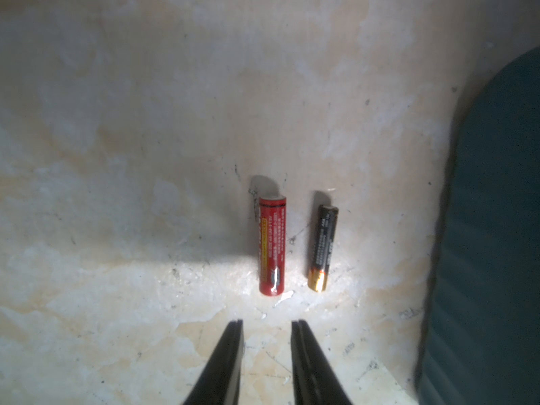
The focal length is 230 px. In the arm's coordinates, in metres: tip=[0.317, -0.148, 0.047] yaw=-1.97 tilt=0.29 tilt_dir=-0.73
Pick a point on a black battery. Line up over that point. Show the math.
Black battery: pixel (323, 248)
Spot straight below the gripper: (269, 301)
Error right in the picture ≈ 0.028 m
Error up in the picture ≈ 0.025 m
Picture right, in the arm's axes = (cos(yaw), sin(yaw)) = (cos(-1.97), sin(-1.97)) = (-0.389, -0.921)
Picture up, in the arm's axes = (-sin(yaw), cos(yaw)) = (0.921, -0.389)
Move = error right · picture right + error up · picture up = 0.028 · (-0.389, -0.921) + 0.025 · (0.921, -0.389) = (0.012, -0.036) m
New position = tip + move = (0.317, -0.148) + (0.012, -0.036) = (0.329, -0.184) m
Distance to move = √(0.012² + (-0.036)²) = 0.038 m
Lined up to begin with (within 0.02 m)? 0.038 ≥ 0.02, so no
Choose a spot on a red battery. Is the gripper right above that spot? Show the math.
Red battery: pixel (272, 245)
Spot straight below the gripper: (269, 301)
Error right in the picture ≈ 0.002 m
Error up in the picture ≈ 0.028 m
Picture right, in the arm's axes = (cos(yaw), sin(yaw)) = (cos(-1.97), sin(-1.97)) = (-0.389, -0.921)
Picture up, in the arm's axes = (-sin(yaw), cos(yaw)) = (0.921, -0.389)
Move = error right · picture right + error up · picture up = 0.002 · (-0.389, -0.921) + 0.028 · (0.921, -0.389) = (0.025, -0.013) m
New position = tip + move = (0.317, -0.148) + (0.025, -0.013) = (0.342, -0.161) m
Distance to move = √(0.025² + (-0.013)²) = 0.028 m
Lined up (within 0.02 m)? 0.028 ≥ 0.02, so no
